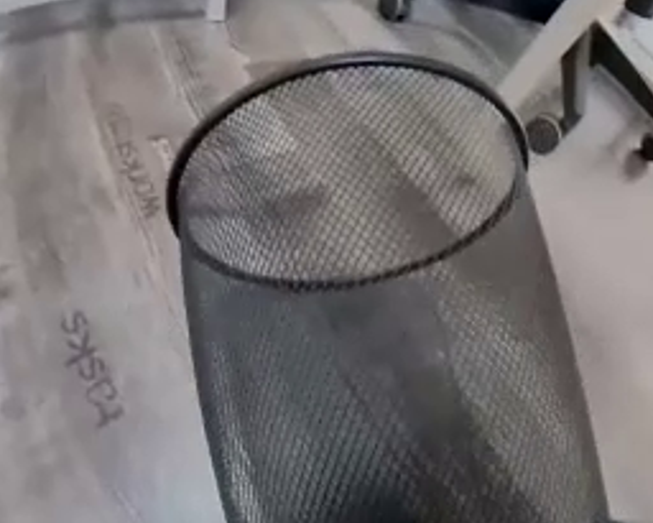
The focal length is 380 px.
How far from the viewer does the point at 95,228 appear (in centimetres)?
37.3

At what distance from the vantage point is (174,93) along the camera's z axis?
1.616 feet

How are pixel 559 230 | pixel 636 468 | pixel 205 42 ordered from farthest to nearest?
1. pixel 205 42
2. pixel 559 230
3. pixel 636 468

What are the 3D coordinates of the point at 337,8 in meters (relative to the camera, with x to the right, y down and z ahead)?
(-0.001, -0.476, 0.702)

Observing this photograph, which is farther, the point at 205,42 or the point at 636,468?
the point at 205,42

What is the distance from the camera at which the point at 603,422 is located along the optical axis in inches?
12.71

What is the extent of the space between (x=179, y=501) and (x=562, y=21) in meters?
0.670

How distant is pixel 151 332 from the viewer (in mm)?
325

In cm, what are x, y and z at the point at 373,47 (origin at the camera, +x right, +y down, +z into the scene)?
(6.4, -36.8, 64.3)

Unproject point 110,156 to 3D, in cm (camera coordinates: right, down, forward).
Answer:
(-23.5, -11.7, 42.3)

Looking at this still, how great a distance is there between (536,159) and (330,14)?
17.82 inches

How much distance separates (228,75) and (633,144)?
0.840 m

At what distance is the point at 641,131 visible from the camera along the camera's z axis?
76.3cm

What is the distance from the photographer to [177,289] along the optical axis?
0.349 m

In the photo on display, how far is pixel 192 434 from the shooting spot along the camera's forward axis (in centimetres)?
28.5

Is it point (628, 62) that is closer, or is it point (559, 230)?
point (559, 230)

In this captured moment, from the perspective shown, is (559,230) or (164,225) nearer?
(164,225)

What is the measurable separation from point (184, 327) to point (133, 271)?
0.243ft

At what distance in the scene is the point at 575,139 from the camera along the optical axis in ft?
2.082

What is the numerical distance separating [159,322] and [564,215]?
1.743 ft

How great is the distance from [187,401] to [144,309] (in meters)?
0.090

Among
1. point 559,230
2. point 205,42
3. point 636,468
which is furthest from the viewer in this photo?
point 205,42

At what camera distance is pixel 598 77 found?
86.7cm
